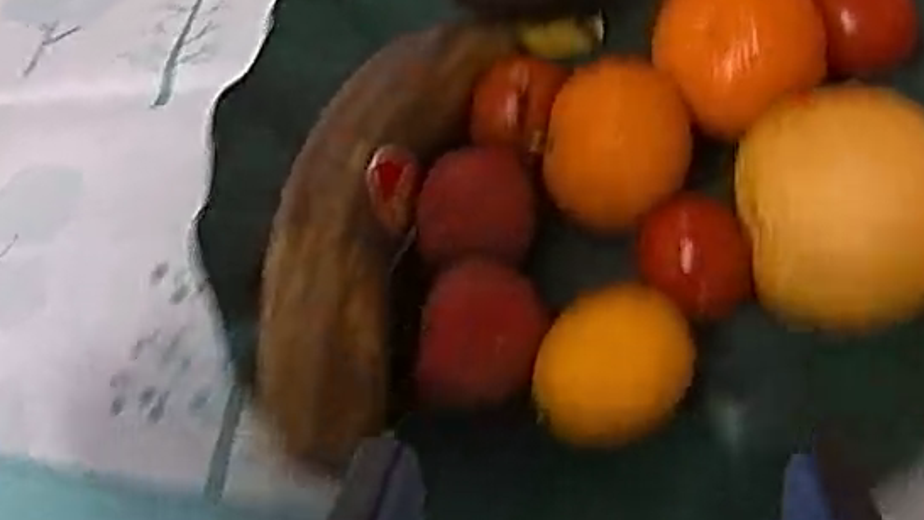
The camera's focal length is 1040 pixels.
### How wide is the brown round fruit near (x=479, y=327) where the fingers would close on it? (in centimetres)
2.8 centimetres.

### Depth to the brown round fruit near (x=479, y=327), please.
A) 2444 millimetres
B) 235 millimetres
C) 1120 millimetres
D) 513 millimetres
B) 235 millimetres

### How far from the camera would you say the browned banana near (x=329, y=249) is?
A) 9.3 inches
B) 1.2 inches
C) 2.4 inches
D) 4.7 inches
A) 9.3 inches

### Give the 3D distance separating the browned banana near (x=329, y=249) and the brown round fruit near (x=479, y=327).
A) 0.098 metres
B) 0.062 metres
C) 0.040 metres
C) 0.040 metres

